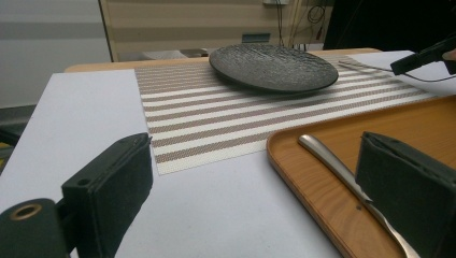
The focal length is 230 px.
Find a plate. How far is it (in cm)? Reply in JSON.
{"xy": [270, 67], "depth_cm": 40.7}
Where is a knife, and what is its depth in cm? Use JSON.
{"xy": [309, 142], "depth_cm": 23.5}
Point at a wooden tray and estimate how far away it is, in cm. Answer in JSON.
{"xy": [419, 122], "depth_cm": 29.7}
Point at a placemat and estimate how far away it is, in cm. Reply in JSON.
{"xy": [213, 118], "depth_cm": 27.2}
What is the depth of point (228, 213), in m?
0.171
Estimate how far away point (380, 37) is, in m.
1.286
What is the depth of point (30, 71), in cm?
113.9
